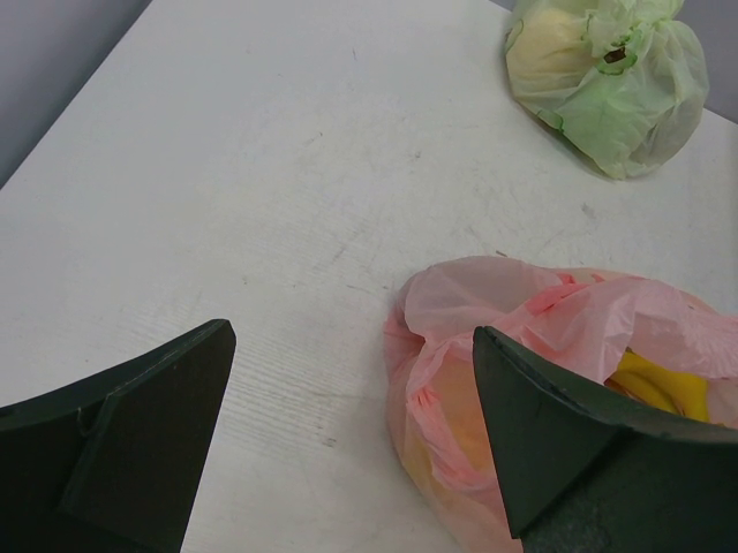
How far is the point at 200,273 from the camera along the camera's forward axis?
0.339 m

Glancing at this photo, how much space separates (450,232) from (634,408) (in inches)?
13.52

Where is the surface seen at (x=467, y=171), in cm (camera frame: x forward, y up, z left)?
(44.7, 10.9, -10.0)

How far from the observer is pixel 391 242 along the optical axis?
394 millimetres

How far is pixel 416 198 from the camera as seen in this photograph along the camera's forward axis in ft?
1.372

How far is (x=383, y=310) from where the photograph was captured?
0.369m

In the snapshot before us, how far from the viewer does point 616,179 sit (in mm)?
502

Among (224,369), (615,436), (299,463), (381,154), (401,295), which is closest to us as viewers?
(615,436)

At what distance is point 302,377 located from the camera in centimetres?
33.3

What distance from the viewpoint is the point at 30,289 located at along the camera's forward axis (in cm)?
30.4

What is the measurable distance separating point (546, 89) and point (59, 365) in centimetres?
49.9

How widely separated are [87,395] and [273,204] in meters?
0.305

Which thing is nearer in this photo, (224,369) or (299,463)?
(224,369)

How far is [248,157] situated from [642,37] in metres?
0.394

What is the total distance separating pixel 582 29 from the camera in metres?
0.438

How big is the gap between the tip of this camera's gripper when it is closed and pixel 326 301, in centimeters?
21.1

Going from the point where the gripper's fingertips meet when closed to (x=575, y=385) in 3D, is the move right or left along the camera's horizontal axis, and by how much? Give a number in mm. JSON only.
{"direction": "right", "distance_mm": 48}

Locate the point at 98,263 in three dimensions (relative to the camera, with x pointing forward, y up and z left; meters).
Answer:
(0.322, 0.013, 0.192)

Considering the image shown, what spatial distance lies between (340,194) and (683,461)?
36.5cm

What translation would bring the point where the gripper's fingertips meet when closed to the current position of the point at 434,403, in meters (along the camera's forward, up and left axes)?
(0.096, -0.049, -0.042)

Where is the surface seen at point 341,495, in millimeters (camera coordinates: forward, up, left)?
(311, -148, 17)

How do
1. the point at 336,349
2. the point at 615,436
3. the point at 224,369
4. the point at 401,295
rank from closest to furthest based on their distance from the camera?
the point at 615,436 → the point at 224,369 → the point at 336,349 → the point at 401,295

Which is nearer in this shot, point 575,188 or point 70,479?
point 70,479

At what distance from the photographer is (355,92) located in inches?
17.47

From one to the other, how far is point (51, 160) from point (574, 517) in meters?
0.402

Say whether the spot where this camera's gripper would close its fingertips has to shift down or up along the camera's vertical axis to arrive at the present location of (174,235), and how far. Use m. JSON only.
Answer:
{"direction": "up", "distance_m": 0.052}

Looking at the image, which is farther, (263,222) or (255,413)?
(263,222)
